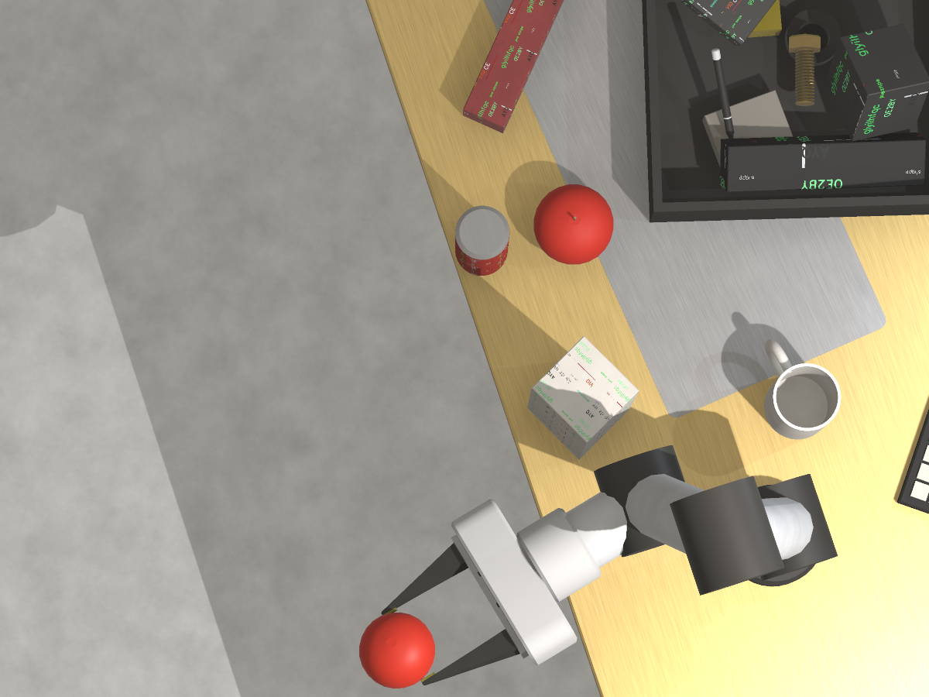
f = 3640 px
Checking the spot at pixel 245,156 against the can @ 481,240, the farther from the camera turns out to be the spot at pixel 245,156.
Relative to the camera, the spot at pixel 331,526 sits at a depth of 4.56 metres.
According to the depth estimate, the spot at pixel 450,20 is 3.70 metres from the camera.
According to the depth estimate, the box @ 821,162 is 3.62 metres from the camera.
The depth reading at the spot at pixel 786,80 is 3.69 metres.
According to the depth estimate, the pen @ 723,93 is 3.62 metres from the camera.
